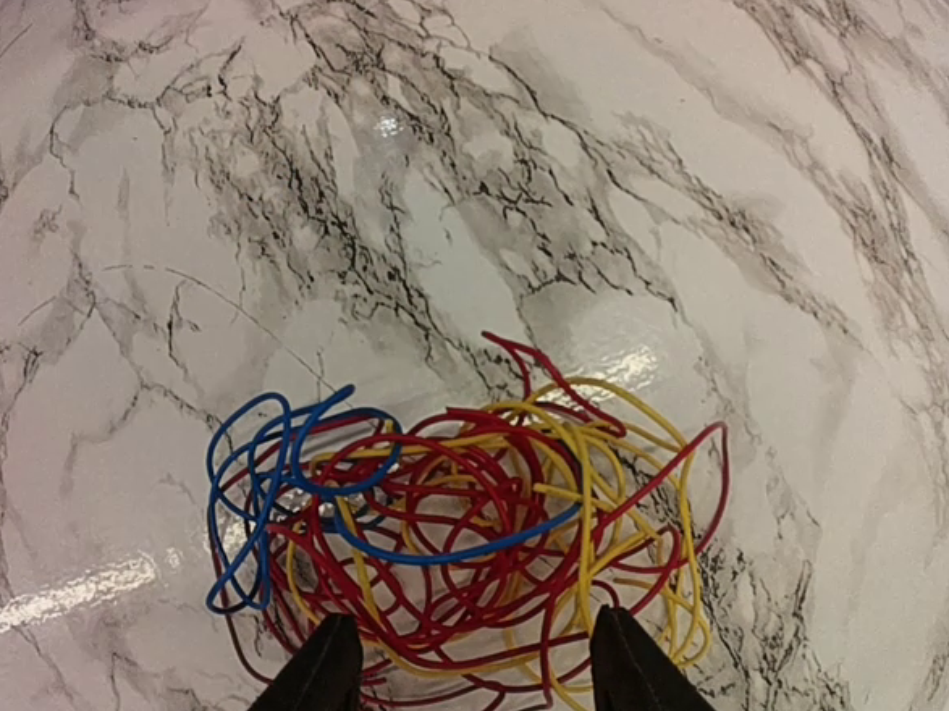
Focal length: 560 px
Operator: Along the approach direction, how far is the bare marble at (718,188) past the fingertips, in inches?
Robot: 5.5
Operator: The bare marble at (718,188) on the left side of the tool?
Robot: no
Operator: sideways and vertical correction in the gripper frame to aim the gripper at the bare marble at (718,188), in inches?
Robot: right by 3.7; up by 2.4
